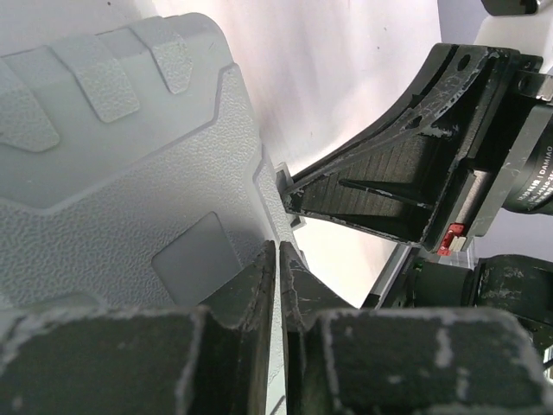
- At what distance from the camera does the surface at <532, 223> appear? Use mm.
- ~604 mm
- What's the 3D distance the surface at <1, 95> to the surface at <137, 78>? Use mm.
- ~35 mm
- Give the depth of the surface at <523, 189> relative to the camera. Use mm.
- ~170 mm
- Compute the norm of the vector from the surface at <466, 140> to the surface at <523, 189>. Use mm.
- ~48 mm
